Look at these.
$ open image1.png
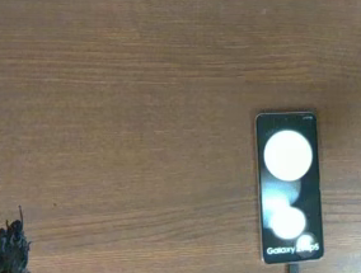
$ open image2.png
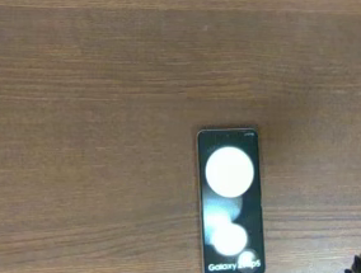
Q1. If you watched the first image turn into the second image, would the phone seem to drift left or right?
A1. left

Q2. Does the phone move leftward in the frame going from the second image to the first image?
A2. no

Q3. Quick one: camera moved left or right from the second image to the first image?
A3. left

